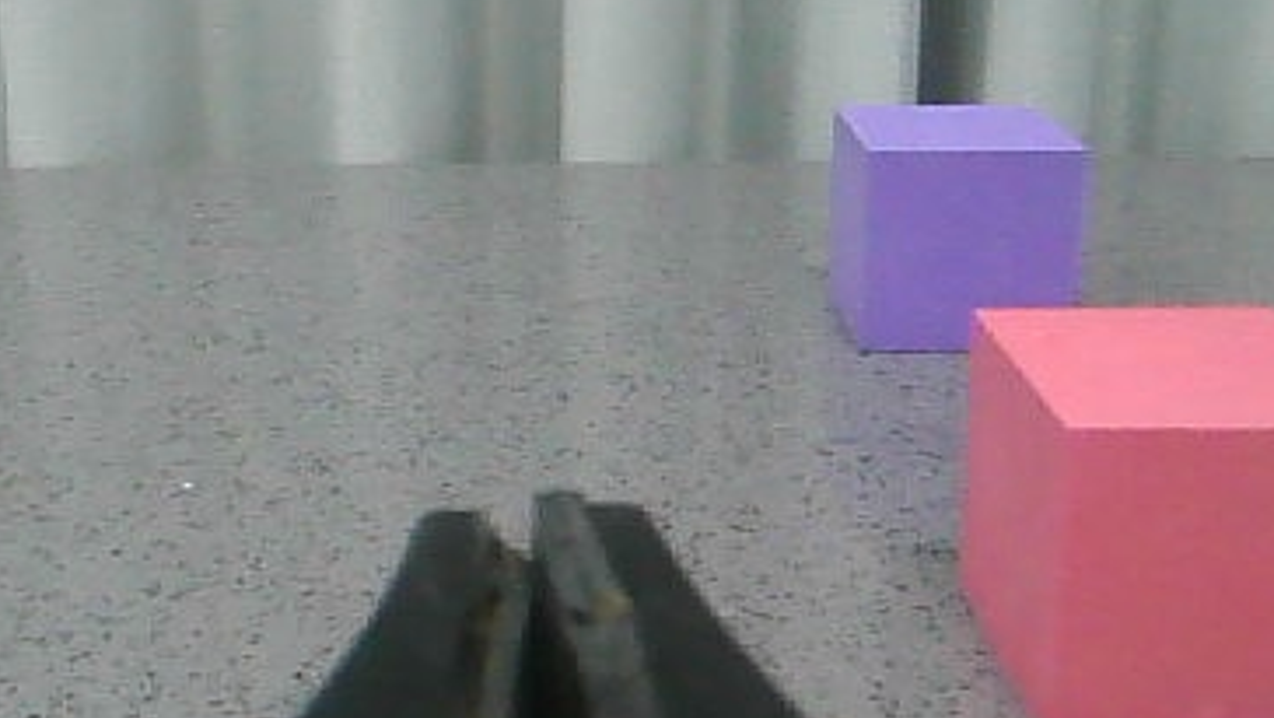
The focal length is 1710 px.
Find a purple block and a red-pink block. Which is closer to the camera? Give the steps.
Purple block: at (960, 201), depth ≈ 48.1 cm
Red-pink block: at (1195, 492), depth ≈ 29.1 cm
Comparison: 29.1 < 48.1
Answer: red-pink block
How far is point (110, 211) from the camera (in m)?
0.649
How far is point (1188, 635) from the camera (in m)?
0.299
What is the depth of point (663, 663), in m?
0.094
